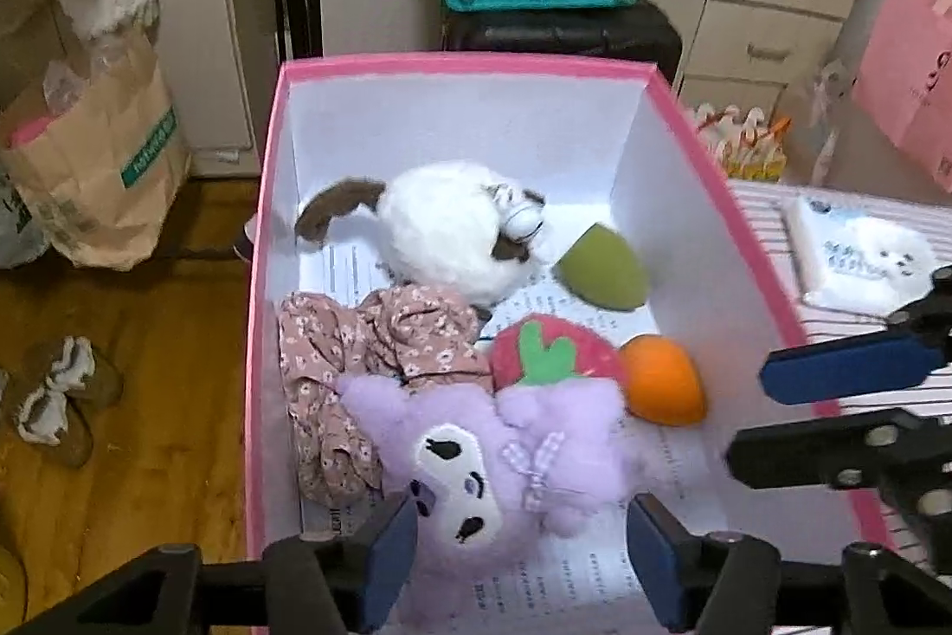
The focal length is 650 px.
**Direction in the image for moving the olive-green teardrop sponge at [600, 268] to the orange teardrop sponge at [662, 379]? Answer up or down.**
down

**So the gripper opens to 2.9 cm. Is the olive-green teardrop sponge at [600, 268] too wide for it? Write 1 for yes and 0 for no.**
1

**To be horizontally centred in the wrist-camera photo, does the orange teardrop sponge at [662, 379] need to move right or left?**
left

**For moving the box at [600, 136] to the orange teardrop sponge at [662, 379], state the direction in the image: up or down.**
down

